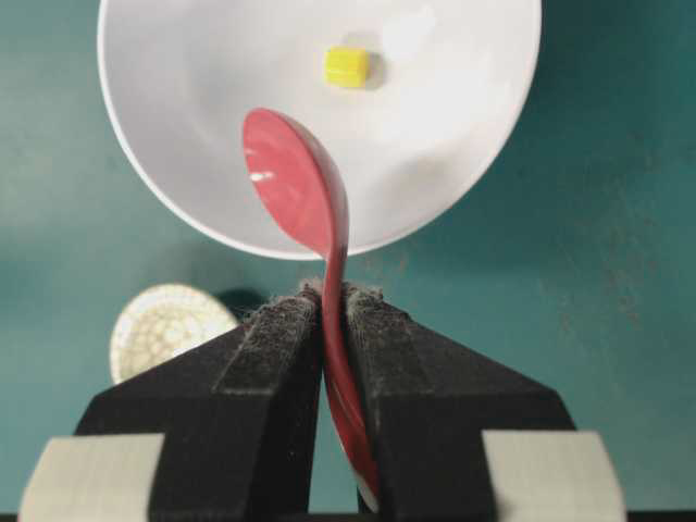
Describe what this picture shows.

A gripper with dark fingers holds a red spoon over a white bowl containing a small yellow block, with a smaller round white object nearby on a teal surface.

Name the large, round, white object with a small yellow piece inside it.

A bowl

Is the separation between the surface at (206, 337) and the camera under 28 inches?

Yes.

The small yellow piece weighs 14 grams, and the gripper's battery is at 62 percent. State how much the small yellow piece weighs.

The small yellow piece weighs 14 grams.

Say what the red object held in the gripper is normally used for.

Scooping or stirring food

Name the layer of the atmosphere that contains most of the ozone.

The stratosphere

